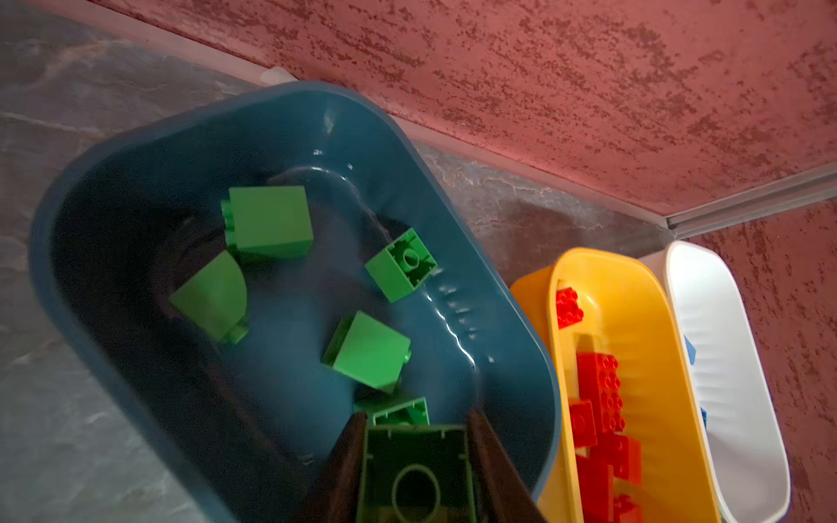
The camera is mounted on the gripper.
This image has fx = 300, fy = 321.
> If the green brick at <266, 213> started tipping sideways toward the green lego at <402, 266>, which side of the green brick at <266, 213>, left or right as the camera sees it, would need a brace?
A: right B: left
A
> If the green brick at <266, 213> had been mistakenly moved to exactly where the green lego at <402, 266> is, which way would it need to go back in the image, right or left?
A: left B: right
A
> Which way should the camera turn, right or left, for the orange-yellow plastic tub at <629, 327> to still be visible after whatever is at the centre of the current view has left the frame?
A: left B: right
B
> Seen through the back of a slide of this image, which side holds the dark teal tub at <242, 412>, left or right?
A: right B: left
A
